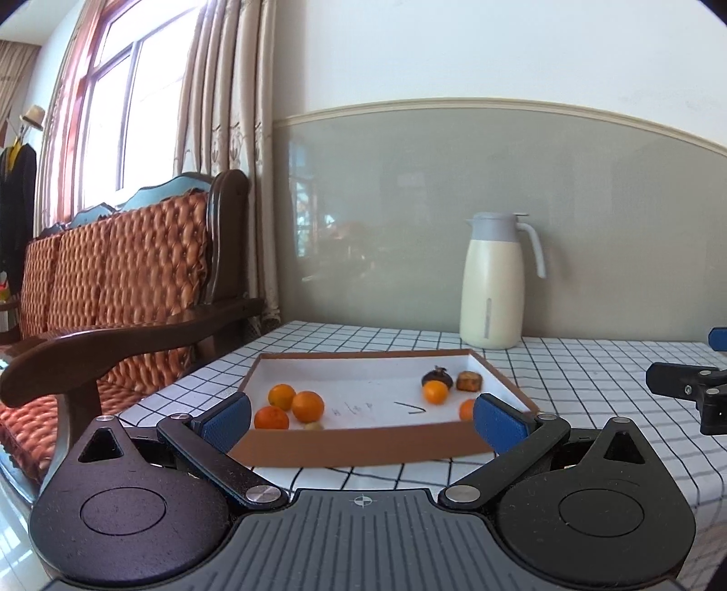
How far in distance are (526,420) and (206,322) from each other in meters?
0.674

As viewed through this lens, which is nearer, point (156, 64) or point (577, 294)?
point (577, 294)

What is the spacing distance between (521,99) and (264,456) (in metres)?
0.901

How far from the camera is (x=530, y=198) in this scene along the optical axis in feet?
2.328

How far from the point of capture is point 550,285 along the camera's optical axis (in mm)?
735

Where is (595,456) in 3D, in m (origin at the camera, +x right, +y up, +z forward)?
(0.058, -0.036, 0.066)

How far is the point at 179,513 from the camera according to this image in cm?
5.0

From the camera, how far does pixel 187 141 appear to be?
0.838 meters

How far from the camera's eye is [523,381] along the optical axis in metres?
0.512

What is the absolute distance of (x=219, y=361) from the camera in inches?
23.51

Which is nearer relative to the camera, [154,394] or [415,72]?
[154,394]

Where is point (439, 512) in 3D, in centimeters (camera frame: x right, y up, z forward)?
(1.4, -3.7, 5.6)

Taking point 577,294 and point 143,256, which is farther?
point 143,256

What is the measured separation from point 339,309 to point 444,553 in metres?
0.871

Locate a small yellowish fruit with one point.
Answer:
[313,426]

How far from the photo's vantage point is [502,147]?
2.304 ft

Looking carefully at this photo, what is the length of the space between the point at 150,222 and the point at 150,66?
3.489 ft

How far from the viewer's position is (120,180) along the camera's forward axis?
1217 millimetres
